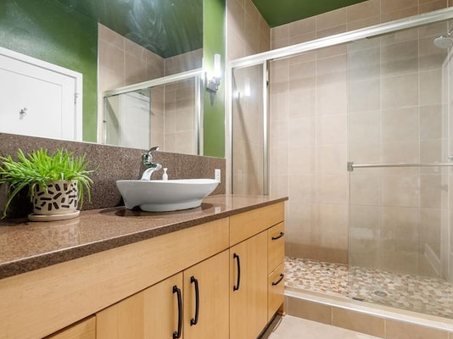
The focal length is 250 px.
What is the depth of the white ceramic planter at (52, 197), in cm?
74.9
